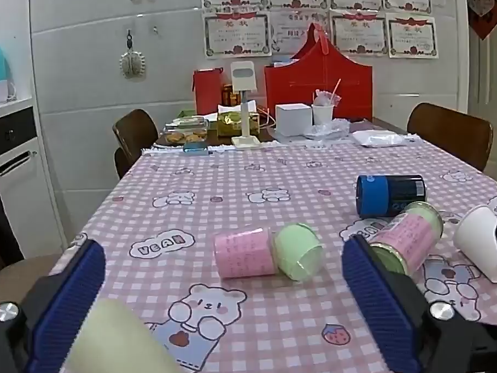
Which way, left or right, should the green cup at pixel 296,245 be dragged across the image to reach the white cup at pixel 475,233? right
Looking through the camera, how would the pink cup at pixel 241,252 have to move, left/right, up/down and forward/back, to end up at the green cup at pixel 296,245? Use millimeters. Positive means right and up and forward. 62, 8, -2
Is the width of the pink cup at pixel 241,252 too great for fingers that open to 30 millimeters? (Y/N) Y
